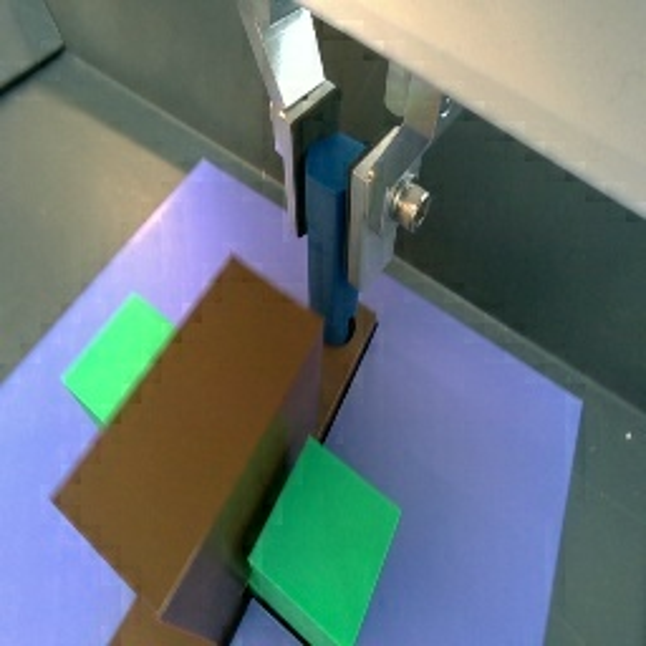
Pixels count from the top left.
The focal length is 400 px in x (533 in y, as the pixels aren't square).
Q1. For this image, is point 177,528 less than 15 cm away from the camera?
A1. Yes.

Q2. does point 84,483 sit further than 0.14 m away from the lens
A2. No.

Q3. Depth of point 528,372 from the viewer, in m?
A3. 0.191 m.

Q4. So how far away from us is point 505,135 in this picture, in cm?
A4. 22.2 cm.

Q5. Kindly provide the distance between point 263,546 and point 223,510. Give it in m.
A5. 0.024 m.

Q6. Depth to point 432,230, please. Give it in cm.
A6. 26.6 cm.

